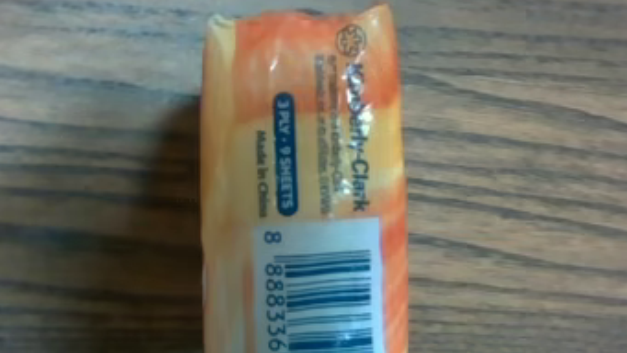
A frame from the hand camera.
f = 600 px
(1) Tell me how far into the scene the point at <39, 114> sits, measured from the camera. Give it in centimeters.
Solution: Approximately 11.4 cm.
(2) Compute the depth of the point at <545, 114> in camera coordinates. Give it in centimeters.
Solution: Approximately 14.3 cm.
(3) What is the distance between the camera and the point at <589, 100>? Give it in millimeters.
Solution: Approximately 146 mm.
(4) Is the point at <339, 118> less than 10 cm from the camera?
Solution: Yes.
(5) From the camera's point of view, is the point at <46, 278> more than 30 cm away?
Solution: No.
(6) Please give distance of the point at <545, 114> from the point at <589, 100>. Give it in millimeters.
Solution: Approximately 13 mm.
